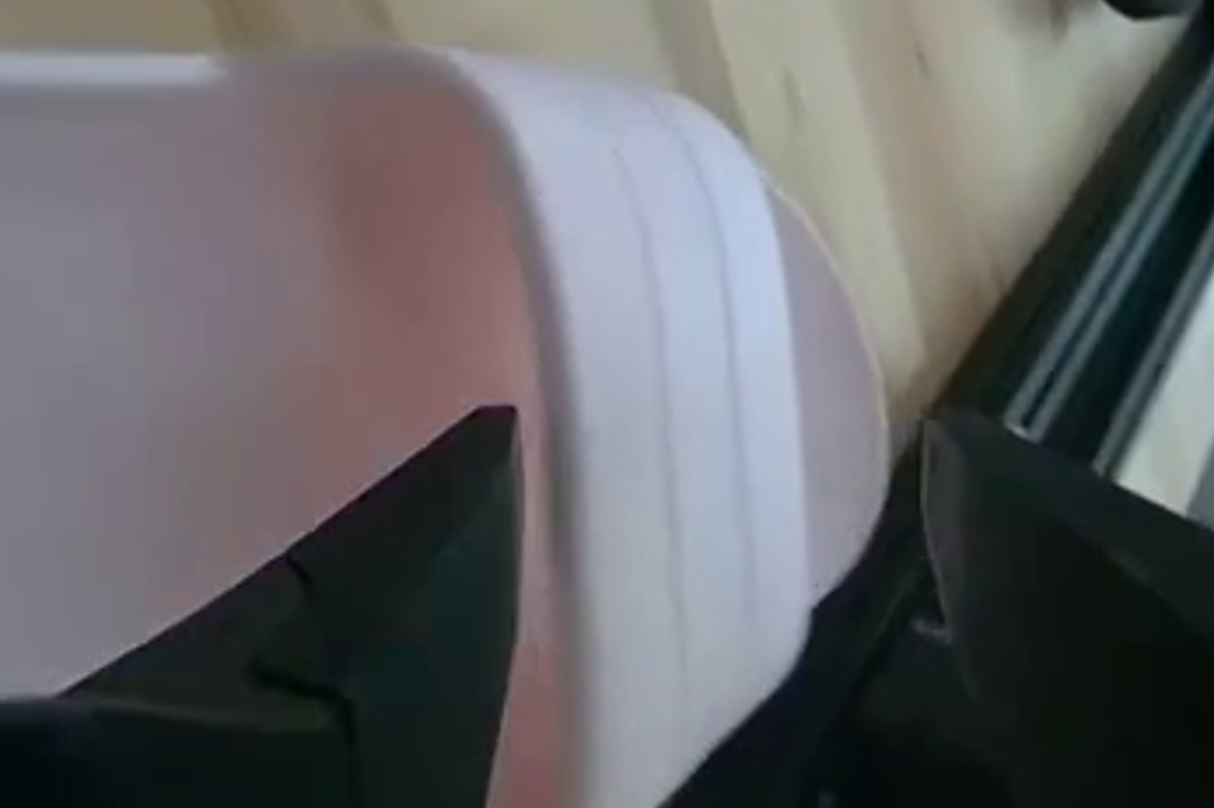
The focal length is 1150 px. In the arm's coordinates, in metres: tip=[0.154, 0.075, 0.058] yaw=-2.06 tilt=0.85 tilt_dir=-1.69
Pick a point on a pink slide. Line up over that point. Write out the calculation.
Pink slide: pixel (166, 407)
Spot straight below the gripper: (329, 361)
Error right in the image ≈ -0.026 m
Error up in the image ≈ -0.002 m
Image right, in the arm's axes = (cos(yaw), sin(yaw)) = (cos(-2.06), sin(-2.06)) = (-0.470, -0.883)
Image up, in the arm's axes = (-sin(yaw), cos(yaw)) = (0.883, -0.470)
Move = error right × image right + error up × image up = -0.026 × (-0.470, -0.883) + (-0.002) × (0.883, -0.470) = (0.010, 0.024) m
Goal = tip + move = (0.154, 0.075) + (0.010, 0.024) = (0.164, 0.099) m
Distance to move = √(0.010² + 0.024²) = 0.026 m
Already lined up (within 0.02 m)? 0.026 ≥ 0.02, so no
